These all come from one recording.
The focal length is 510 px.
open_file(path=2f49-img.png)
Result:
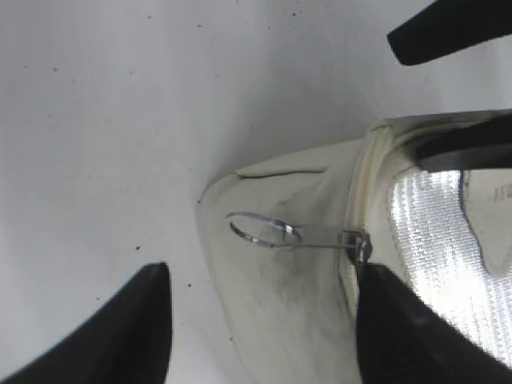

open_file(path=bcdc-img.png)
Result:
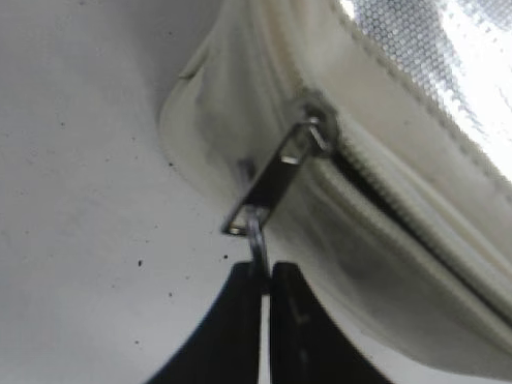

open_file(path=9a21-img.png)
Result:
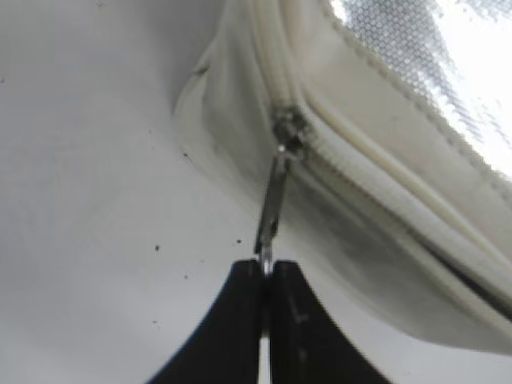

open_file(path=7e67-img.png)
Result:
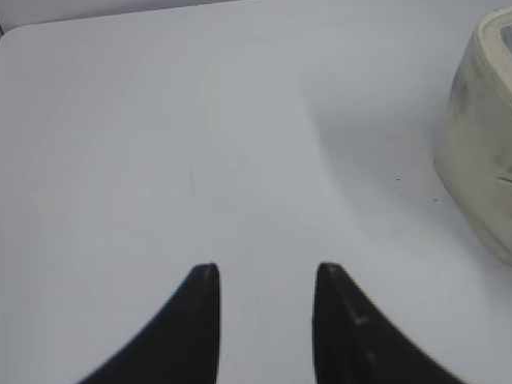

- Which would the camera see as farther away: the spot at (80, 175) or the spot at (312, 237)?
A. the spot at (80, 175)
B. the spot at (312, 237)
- A. the spot at (80, 175)
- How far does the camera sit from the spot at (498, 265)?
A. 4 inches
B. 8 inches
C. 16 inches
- C. 16 inches
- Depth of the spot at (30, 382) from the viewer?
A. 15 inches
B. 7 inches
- A. 15 inches
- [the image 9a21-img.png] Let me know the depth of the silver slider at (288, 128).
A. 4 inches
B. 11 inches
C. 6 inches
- A. 4 inches
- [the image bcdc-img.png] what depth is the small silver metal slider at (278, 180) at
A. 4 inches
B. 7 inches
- A. 4 inches
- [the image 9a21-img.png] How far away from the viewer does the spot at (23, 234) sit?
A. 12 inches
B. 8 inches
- B. 8 inches
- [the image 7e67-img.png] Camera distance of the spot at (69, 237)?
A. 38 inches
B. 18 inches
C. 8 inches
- B. 18 inches
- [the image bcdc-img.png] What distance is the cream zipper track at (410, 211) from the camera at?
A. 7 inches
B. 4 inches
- B. 4 inches
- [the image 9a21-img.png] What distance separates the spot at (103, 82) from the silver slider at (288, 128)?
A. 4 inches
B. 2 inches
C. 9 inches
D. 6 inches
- D. 6 inches
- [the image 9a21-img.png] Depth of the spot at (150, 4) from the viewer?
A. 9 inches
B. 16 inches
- A. 9 inches
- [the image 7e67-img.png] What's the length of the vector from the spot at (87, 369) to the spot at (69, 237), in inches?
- 5 inches
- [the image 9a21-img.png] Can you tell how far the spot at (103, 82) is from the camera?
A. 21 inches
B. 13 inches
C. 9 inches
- C. 9 inches
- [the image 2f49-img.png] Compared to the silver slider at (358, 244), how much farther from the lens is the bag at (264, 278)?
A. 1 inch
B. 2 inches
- B. 2 inches
